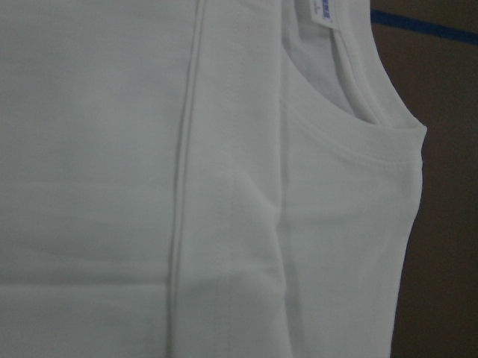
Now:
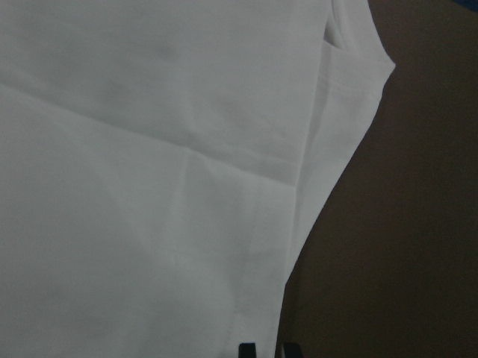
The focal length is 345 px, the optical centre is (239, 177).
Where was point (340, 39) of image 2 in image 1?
[371, 113]
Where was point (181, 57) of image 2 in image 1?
[241, 188]
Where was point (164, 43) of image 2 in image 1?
[220, 179]
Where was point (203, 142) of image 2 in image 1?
[286, 272]
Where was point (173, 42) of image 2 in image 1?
[228, 174]
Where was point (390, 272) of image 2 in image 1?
[463, 323]
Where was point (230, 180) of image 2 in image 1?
[320, 300]
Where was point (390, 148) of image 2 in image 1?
[434, 206]
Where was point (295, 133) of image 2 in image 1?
[361, 227]
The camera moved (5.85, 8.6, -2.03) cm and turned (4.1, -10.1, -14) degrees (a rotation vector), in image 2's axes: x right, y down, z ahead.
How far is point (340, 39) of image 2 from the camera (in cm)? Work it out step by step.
Match in image 1: (371, 113)
Lens distortion: small
With the camera's turn undone = (371, 113) rotated by (-4.1, 10.1, 14) degrees = (455, 178)
Shift in y = 178 - 39 = 139 px
Pixels from centre = 178 - 177 = 1 px
Depth = (focal length * move down - pixels from centre * move ahead) / shift = (345 * 8.6 - 1 * (-2.03)) / 139 = (2967 - (-2.03)) / 139 = 2969.03 / 139 = 21.4 cm
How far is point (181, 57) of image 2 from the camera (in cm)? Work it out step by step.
Match in image 1: (241, 188)
Lens distortion: small
With the camera's turn undone = (241, 188) rotated by (-4.1, 10.1, 14) degrees = (296, 221)
Shift in y = 221 - 57 = 164 px
Pixels from centre = 221 - 177 = 44 px
Depth = (focal length * move down - pixels from centre * move ahead) / shift = (345 * 8.6 - 44 * (-2.03)) / 164 = (2967 - (-89.32)) / 164 = 3056.32 / 164 = 18.6 cm
